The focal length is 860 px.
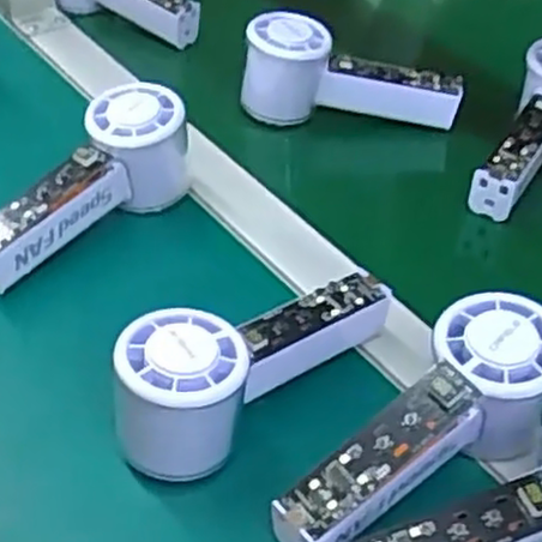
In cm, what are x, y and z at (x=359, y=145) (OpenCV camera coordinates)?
(6.4, -9.1, 63.3)

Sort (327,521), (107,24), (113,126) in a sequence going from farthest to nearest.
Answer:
(107,24)
(113,126)
(327,521)

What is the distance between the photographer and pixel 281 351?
0.398 metres

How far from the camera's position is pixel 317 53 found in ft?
1.932

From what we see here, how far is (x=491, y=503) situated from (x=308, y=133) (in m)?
0.358

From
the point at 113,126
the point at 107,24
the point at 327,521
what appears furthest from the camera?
the point at 107,24

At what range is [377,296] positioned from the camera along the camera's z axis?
439mm

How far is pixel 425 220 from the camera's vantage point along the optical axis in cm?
63.6

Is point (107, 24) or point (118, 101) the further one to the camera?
point (107, 24)

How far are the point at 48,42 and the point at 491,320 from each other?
18.13 inches

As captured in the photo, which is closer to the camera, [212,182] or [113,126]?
[113,126]

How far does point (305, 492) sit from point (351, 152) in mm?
344

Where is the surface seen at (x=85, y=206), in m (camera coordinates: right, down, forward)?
(-0.105, -0.036, 0.488)

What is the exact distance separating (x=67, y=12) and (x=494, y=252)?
415 millimetres

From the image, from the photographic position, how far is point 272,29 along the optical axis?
59.0 cm

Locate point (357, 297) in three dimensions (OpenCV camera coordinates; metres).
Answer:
(0.044, 0.014, 0.435)

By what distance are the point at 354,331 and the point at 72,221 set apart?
17.3cm

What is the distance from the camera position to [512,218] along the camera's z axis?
1.805 ft

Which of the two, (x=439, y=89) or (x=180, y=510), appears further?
(x=439, y=89)

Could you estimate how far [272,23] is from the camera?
1.946 feet

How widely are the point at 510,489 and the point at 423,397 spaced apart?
49 mm

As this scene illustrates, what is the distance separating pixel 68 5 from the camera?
0.733m

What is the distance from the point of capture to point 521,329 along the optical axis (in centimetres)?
37.8
